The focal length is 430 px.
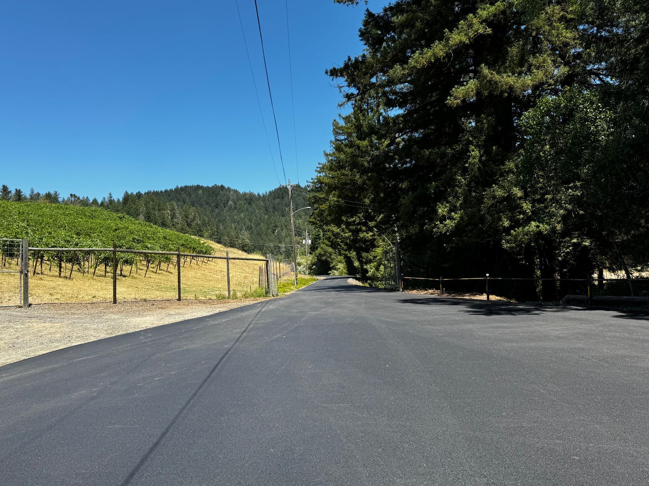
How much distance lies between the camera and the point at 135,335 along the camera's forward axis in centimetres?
910

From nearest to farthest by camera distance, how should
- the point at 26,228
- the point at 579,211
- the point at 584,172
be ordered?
1. the point at 584,172
2. the point at 579,211
3. the point at 26,228

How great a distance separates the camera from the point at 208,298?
2004 centimetres

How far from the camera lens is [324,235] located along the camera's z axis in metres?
74.8

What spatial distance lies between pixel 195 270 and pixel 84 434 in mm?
46852

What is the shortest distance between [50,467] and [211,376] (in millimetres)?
2456

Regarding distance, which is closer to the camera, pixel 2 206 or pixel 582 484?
pixel 582 484

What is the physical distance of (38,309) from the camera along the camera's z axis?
12368 millimetres

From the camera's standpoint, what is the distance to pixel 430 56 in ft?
54.3

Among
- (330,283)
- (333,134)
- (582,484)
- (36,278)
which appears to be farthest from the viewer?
(333,134)

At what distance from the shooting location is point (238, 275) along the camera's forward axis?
178 feet

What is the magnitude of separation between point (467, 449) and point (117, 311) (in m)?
12.5

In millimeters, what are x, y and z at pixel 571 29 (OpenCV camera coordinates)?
(7865, -6831, 13839)

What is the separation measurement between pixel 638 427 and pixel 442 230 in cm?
1406

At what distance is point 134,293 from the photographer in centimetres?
2318

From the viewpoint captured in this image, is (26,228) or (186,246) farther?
(186,246)

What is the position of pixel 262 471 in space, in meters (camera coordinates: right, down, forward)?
(-0.44, 1.62, 3.06)

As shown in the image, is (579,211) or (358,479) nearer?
(358,479)

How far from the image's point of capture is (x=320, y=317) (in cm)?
1140

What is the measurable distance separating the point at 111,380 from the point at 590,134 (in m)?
12.8

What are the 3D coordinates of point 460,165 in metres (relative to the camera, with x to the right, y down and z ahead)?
(5.63, -3.23, 17.96)

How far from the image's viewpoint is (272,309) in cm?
1419

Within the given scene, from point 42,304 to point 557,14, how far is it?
20274 millimetres
